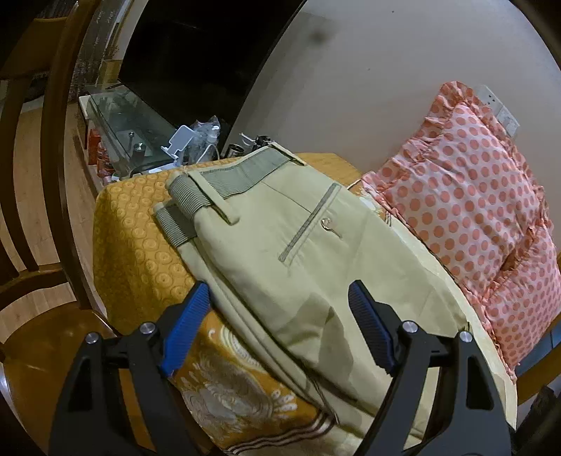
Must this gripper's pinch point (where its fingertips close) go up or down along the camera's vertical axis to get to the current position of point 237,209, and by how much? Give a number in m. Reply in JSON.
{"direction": "up", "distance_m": 0.049}

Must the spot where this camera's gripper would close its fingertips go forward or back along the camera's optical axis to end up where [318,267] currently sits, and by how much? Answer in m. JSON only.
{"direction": "forward", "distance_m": 0.025}

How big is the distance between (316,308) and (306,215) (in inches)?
3.40

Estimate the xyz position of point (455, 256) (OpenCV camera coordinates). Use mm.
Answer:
(423, 64, 386)

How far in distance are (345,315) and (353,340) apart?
20 mm

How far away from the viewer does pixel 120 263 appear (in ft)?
0.474

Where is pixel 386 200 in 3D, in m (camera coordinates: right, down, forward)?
(0.260, -0.072, 0.474)

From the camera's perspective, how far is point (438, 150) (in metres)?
0.391

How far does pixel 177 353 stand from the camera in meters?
0.066

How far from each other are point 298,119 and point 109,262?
0.665m

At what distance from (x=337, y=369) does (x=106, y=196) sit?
20.0 cm

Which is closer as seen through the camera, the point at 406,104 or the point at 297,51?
the point at 406,104

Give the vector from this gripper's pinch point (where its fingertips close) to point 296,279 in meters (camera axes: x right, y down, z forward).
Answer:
(0.011, -0.003, 0.004)

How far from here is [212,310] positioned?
11.3 cm

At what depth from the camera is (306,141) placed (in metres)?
0.654

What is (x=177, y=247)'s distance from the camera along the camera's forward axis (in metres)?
0.125

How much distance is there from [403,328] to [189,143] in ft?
1.997

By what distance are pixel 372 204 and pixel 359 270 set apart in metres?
0.271

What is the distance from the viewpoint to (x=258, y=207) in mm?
169

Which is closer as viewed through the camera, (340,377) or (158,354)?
(158,354)

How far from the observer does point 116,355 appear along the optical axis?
0.051 meters

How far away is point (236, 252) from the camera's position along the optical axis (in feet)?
0.400

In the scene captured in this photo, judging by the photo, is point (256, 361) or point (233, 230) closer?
point (256, 361)

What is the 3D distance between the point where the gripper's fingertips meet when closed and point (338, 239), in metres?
0.078

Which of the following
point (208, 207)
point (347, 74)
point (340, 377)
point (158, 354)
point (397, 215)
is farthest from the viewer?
point (347, 74)

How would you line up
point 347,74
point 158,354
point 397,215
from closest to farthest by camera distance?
point 158,354
point 397,215
point 347,74

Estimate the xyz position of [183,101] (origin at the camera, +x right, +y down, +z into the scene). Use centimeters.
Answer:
(-35.4, -47.1, 62.5)
